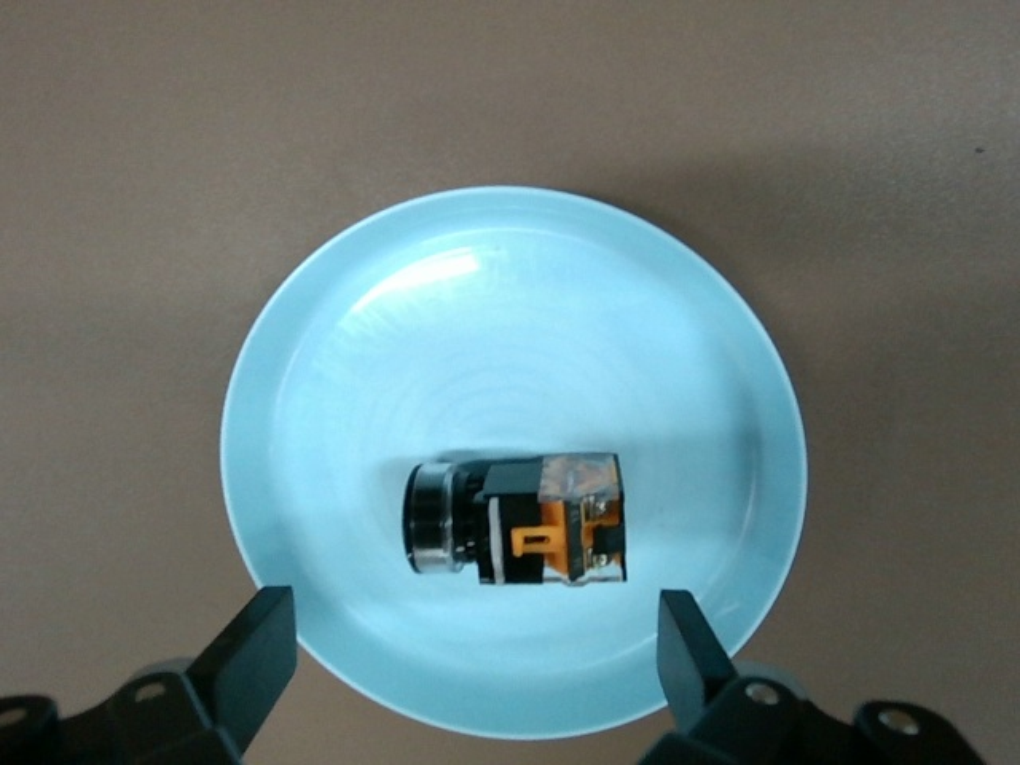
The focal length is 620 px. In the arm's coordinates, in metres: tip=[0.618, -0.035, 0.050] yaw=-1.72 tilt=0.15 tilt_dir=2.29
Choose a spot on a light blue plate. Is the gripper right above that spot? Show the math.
Light blue plate: at (510, 319)
Where the gripper would land: (485, 590)
Offset right in the image ≈ 0.006 m
Offset up in the image ≈ 0.077 m
Image right, in the arm's axes = (cos(yaw), sin(yaw)) = (cos(-1.72), sin(-1.72)) = (-0.149, -0.989)
Image up, in the arm's axes = (-sin(yaw), cos(yaw)) = (0.989, -0.149)
Move = offset right * image right + offset up * image up = 0.006 * (-0.149, -0.989) + 0.077 * (0.989, -0.149) = (0.075, -0.017) m
Goal = tip + move = (0.618, -0.035) + (0.075, -0.017) = (0.693, -0.052) m
Length of the move = sqrt(0.075^2 + (-0.017)^2) = 0.077 m
Lined up (within 0.02 m)? 0.077 >= 0.02, so no
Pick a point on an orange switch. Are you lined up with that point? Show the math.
Orange switch: at (518, 517)
Where the gripper would land: (485, 590)
Offset right in the image ≈ 0.011 m
Offset up in the image ≈ 0.022 m
Image right, in the arm's axes = (cos(yaw), sin(yaw)) = (cos(-1.72), sin(-1.72)) = (-0.149, -0.989)
Image up, in the arm's axes = (-sin(yaw), cos(yaw)) = (0.989, -0.149)
Move = offset right * image right + offset up * image up = 0.011 * (-0.149, -0.989) + 0.022 * (0.989, -0.149) = (0.020, -0.014) m
Goal = tip + move = (0.618, -0.035) + (0.020, -0.014) = (0.638, -0.049) m
Length of the move = sqrt(0.020^2 + (-0.014)^2) = 0.024 m
Lined up (within 0.02 m)? 0.024 >= 0.02, so no
